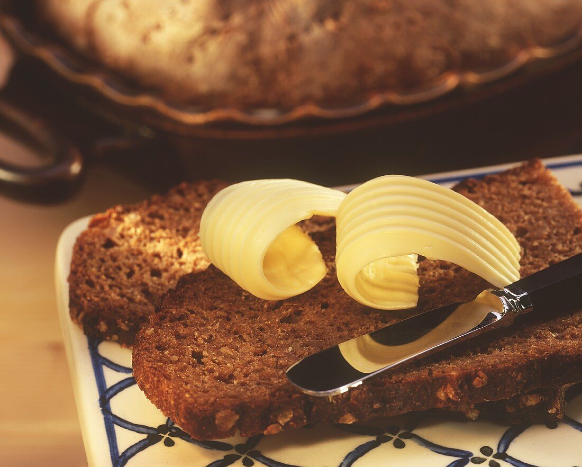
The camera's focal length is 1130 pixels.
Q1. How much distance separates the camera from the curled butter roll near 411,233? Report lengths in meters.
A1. 0.257 meters

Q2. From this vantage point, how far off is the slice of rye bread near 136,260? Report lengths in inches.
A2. 12.0 inches

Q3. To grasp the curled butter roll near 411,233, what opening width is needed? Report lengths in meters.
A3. 0.029 meters

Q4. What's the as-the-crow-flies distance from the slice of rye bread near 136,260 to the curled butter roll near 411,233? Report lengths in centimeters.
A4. 8.4 centimeters

